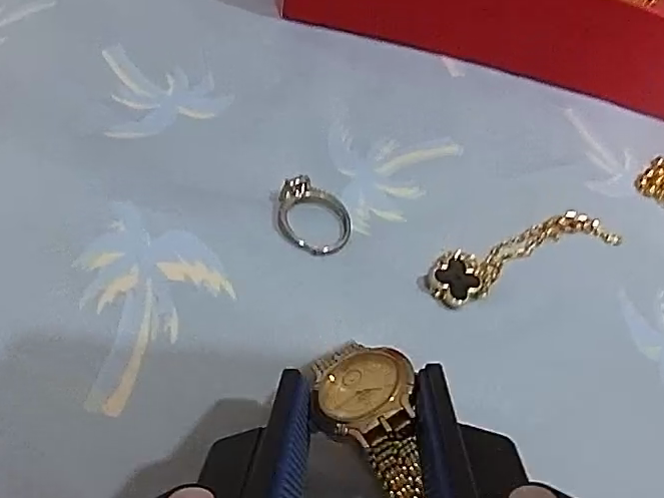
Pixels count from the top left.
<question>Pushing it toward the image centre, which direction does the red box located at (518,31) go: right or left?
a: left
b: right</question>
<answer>a</answer>
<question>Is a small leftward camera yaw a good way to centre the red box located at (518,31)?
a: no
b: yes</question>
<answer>a</answer>
